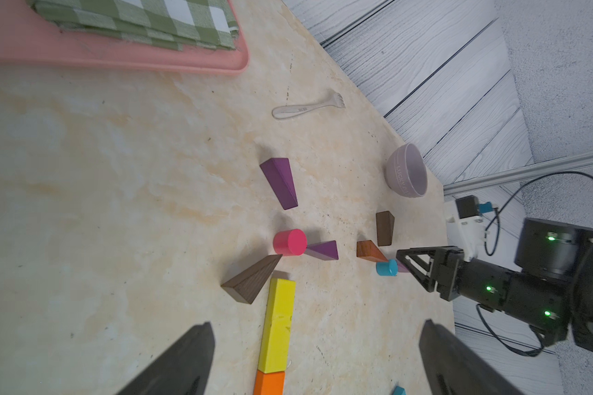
From the jaws, how far left or right is the lilac bowl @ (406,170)? Give it in mm. right: 194 millimeters
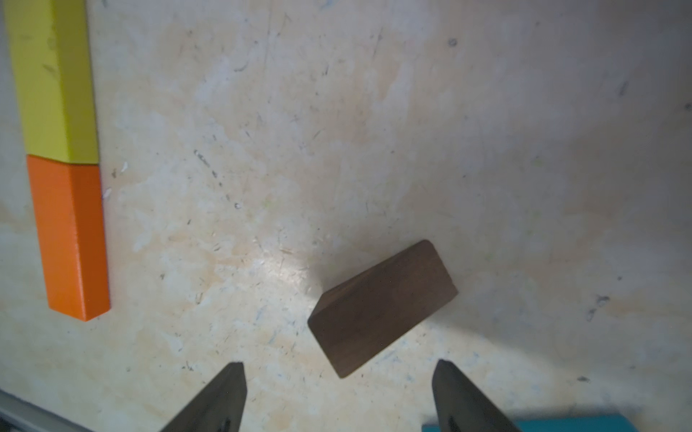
From the jaws, how far left or right is the loose brown wedge @ (382,306)? Give it in mm. right: 16 millimeters
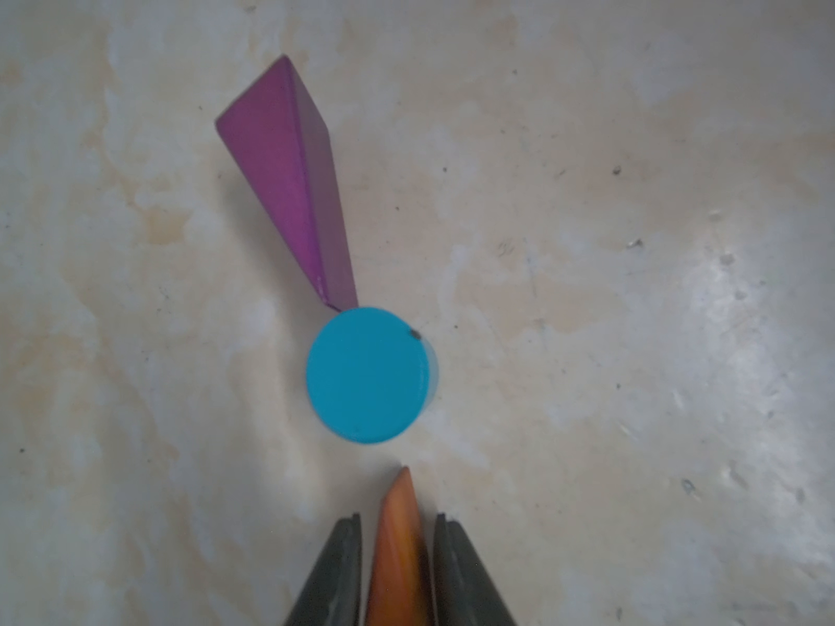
From the jaws, how far left or right is the purple wedge? Give it in mm. left: 24 millimeters
